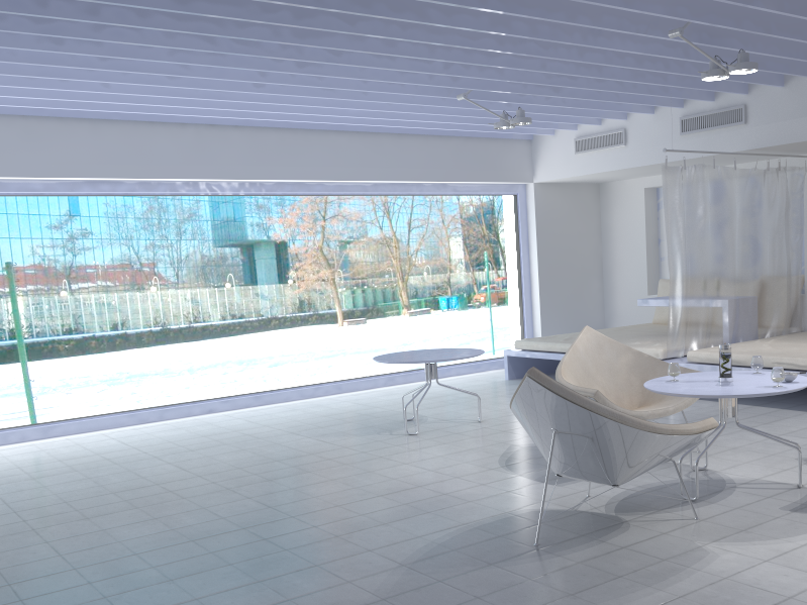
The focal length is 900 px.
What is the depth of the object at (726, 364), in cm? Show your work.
Edge pixels: (724, 343), (726, 380)
Real span: about 18.8 cm
Span in the image = sqrt((726 - 724)^2 + (380 - 343)^2) = 37 px
Depth = focal length * real span / span in the image = 900 * 18.8 / 37 = 457.3 cm
